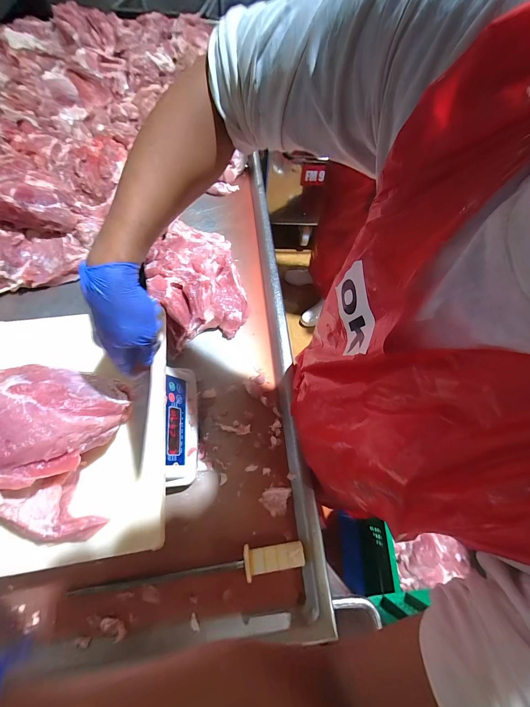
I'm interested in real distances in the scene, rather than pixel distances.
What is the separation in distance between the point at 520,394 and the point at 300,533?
48.4 cm

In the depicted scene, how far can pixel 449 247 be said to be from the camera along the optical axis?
0.581 feet

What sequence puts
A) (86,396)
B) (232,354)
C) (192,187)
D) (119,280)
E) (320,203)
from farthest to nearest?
1. (320,203)
2. (232,354)
3. (86,396)
4. (192,187)
5. (119,280)

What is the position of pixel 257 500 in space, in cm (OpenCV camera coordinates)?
(-1.6, 28.7, 54.2)

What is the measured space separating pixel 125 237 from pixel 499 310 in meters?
0.296

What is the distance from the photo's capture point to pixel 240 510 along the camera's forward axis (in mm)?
535

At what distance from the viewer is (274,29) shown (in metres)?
0.219

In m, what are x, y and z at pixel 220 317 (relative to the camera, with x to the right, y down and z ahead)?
(-0.110, -0.089, 0.689)

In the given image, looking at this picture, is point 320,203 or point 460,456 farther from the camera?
point 320,203

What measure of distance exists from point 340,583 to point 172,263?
36.42 inches

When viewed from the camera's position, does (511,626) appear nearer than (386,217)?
Yes

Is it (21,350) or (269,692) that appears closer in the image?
(269,692)

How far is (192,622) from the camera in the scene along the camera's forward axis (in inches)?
17.99

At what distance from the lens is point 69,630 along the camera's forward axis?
44.0 cm

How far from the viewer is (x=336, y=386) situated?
1.083ft

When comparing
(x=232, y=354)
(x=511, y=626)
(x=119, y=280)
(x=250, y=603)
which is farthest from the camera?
(x=232, y=354)

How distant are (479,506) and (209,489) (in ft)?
1.580

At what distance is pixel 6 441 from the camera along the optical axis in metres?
0.298

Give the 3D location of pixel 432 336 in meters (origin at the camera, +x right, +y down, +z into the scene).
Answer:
(0.124, -0.012, 0.204)

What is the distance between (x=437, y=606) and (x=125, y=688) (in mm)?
191

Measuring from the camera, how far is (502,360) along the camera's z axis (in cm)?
16.7

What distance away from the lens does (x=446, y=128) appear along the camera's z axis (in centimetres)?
16.7

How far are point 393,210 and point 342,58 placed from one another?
10.8 centimetres
